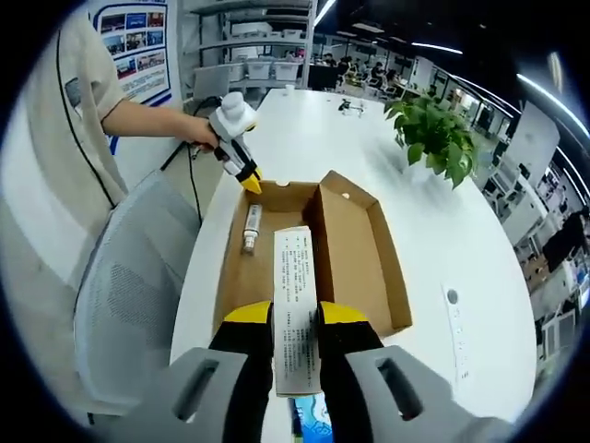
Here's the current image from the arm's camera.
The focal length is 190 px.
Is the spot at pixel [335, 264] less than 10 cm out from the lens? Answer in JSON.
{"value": false}
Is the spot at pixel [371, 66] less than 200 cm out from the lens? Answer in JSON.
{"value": false}
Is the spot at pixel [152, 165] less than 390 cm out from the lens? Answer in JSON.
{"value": true}
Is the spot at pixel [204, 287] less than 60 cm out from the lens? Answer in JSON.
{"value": true}
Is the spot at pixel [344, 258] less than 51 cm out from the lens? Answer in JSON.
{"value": true}
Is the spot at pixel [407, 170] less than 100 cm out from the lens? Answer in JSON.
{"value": true}
